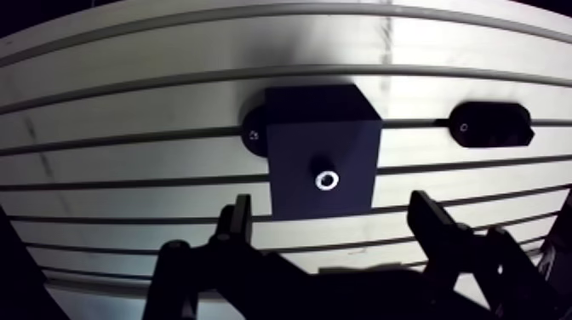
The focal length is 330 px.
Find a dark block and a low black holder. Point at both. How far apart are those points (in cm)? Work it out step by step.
Dark block: at (324, 120), depth ≈ 20.2 cm
Low black holder: at (489, 124), depth ≈ 24.8 cm
Difference across the image ≈ 16.5 cm
Depth difference = 24.8 − 20.2 = 4.6 cm
Straight-line distance = √(difference across the image² + depth difference²) = √(16.5² + 4.6²) = 17.1 cm
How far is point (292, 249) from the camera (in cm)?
36.0
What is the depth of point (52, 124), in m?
0.27
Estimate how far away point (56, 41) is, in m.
0.23
